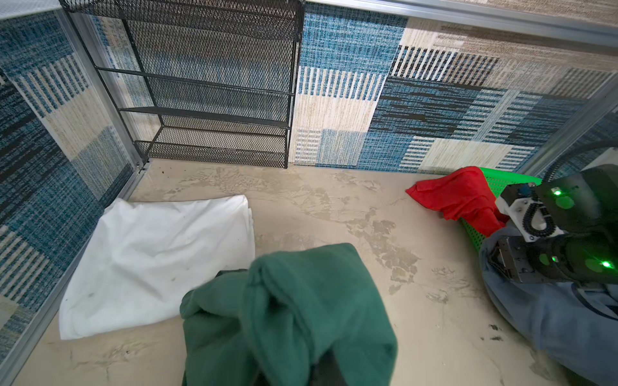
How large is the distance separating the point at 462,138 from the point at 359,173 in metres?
0.318

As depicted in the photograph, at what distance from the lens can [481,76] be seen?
522 mm

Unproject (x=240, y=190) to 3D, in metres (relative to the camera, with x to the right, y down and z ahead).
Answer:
(-0.146, 0.009, 0.555)

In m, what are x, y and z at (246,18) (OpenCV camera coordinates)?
(-0.094, -0.291, 0.399)

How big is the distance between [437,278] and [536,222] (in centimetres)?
19.0

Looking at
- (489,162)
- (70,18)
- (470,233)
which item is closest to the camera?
(70,18)

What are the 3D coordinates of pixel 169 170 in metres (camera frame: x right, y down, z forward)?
(-0.340, -0.041, 0.575)

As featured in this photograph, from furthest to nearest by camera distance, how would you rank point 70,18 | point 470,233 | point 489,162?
point 489,162 > point 470,233 > point 70,18

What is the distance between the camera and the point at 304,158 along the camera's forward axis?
0.660 meters

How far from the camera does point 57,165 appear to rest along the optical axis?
398 mm

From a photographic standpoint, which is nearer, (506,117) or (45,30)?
(45,30)

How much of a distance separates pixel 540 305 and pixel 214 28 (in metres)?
0.695

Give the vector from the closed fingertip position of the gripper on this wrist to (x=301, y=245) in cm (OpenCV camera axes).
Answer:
(0.9, 6.7, 37.1)

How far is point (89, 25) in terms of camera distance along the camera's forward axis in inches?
16.12

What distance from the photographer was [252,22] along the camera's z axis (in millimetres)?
403

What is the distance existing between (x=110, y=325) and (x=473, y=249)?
718 millimetres

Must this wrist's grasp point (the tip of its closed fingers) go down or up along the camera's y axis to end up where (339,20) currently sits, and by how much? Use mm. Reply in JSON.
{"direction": "up", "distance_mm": 367}

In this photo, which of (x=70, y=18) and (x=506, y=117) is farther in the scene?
(x=506, y=117)

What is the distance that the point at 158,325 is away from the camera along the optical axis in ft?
1.123

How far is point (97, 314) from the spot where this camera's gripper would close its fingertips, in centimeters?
38.3

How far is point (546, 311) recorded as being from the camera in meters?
0.324

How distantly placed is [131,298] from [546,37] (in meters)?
0.931

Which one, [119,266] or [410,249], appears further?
[410,249]

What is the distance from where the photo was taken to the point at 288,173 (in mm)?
616

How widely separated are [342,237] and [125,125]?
59.1 centimetres

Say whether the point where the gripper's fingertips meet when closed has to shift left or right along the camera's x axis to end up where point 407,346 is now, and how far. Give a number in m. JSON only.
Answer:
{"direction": "right", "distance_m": 0.186}

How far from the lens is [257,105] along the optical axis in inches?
20.91
